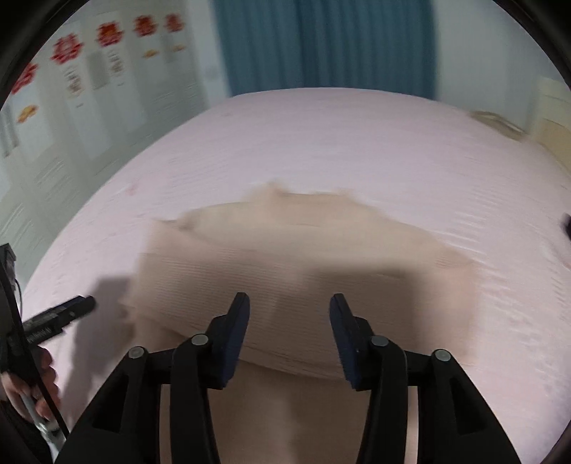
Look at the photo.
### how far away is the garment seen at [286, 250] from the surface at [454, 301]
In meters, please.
Around 0.198 m, point to point.

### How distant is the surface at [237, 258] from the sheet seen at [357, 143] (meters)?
They're about 0.373 m apart.

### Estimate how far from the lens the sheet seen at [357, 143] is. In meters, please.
It's roughly 0.437 m from the lens.

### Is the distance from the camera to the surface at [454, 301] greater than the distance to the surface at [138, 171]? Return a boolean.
false

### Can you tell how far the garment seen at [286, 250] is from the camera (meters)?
0.246 m, roughly.

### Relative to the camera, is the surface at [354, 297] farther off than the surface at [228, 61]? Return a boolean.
false

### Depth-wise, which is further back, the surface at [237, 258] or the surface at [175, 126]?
I'd go with the surface at [175, 126].

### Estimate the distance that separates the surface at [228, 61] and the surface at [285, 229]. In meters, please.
The distance is about 2.093 m.

